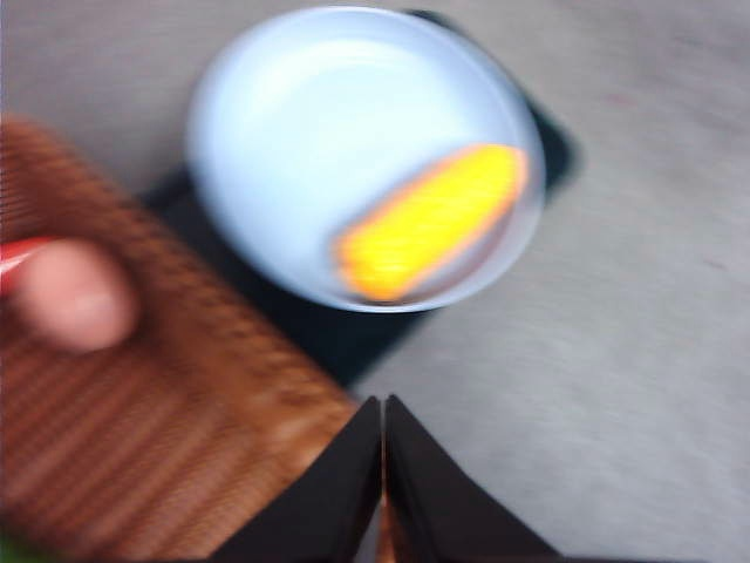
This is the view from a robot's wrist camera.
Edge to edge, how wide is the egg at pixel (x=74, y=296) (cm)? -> 5.8 centimeters
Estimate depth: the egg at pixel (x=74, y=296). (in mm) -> 252 millimeters
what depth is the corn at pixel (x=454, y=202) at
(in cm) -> 30.9 centimeters
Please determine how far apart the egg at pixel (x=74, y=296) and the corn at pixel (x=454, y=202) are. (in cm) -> 20.2 centimeters
